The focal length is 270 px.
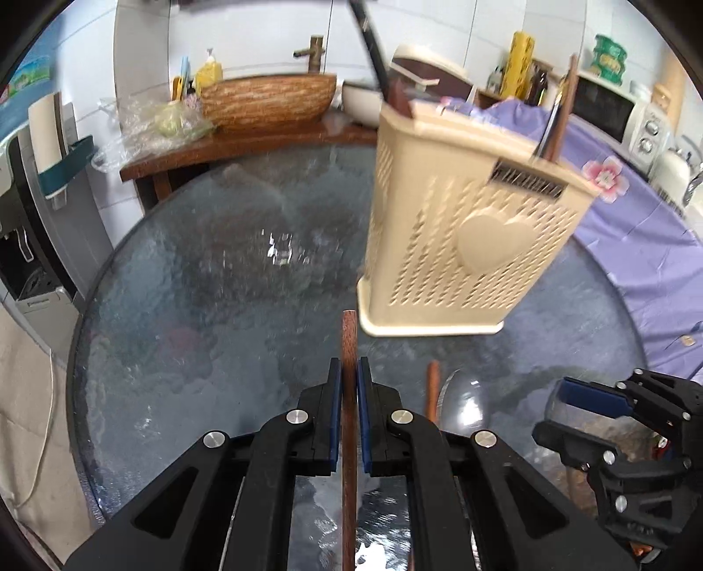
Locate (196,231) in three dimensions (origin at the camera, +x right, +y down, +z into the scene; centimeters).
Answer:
(-18.7, -7.7, 28.2)

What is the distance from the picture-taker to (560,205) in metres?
0.12

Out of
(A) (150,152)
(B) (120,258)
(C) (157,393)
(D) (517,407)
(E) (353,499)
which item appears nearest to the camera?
(E) (353,499)

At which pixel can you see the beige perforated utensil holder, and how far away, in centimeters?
[466,246], 14.2 centimeters

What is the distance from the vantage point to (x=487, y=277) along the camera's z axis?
166 mm

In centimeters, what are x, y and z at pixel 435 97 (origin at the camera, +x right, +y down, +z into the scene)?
(24.1, -56.3, 58.6)

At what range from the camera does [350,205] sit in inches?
13.50

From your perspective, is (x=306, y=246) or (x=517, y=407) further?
(x=306, y=246)

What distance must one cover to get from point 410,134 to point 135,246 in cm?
33.6

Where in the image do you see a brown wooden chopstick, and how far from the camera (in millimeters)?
[348, 347], 130 millimeters

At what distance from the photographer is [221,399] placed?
0.16 m

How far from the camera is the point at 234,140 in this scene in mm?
506

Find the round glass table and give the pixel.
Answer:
[198,286]

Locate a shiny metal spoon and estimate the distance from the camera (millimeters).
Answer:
(466, 404), 178 millimeters

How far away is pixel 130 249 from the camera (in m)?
0.25

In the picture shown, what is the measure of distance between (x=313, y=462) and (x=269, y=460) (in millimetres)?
12

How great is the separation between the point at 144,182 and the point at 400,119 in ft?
2.54

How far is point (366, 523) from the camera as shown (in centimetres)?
12.0

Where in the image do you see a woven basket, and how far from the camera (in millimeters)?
(268, 101), 479 millimeters

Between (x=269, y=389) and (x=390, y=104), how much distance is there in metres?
0.19

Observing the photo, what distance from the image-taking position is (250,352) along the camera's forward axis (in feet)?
0.63

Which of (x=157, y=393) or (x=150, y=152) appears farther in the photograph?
(x=150, y=152)
